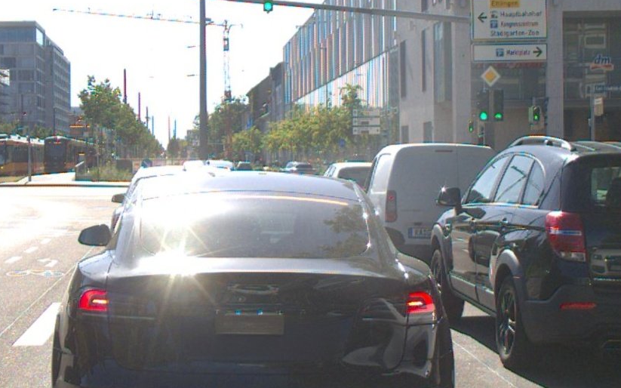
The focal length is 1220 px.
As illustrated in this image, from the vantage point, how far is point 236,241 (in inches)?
321

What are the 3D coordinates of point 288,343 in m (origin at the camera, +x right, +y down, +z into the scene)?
(-0.10, 0.63, 5.43)

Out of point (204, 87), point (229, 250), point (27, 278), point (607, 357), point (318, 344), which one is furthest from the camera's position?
point (204, 87)

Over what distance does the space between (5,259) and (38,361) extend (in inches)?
375

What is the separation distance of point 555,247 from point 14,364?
4.05 m

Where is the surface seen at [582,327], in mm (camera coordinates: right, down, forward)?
(1884, 883, 8619)

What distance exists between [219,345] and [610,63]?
66015mm

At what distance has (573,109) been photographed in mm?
77456

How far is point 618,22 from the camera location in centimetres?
7175

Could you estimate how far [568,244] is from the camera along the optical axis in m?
8.62

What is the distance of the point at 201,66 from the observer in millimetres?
68043

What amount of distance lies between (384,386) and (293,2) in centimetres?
2840

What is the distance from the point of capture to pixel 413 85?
263 feet

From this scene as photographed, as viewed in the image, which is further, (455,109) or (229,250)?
(455,109)

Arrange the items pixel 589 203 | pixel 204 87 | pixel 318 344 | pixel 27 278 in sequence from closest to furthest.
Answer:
pixel 318 344, pixel 589 203, pixel 27 278, pixel 204 87

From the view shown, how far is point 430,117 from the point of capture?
2961 inches

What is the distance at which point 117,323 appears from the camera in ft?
17.5

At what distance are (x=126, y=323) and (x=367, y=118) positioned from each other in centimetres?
7471

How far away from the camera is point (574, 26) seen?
71.7 meters

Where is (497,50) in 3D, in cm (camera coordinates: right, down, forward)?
(507, -372, 3344)

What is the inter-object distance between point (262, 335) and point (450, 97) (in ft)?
220

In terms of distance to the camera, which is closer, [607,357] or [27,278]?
[607,357]

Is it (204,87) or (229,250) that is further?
(204,87)
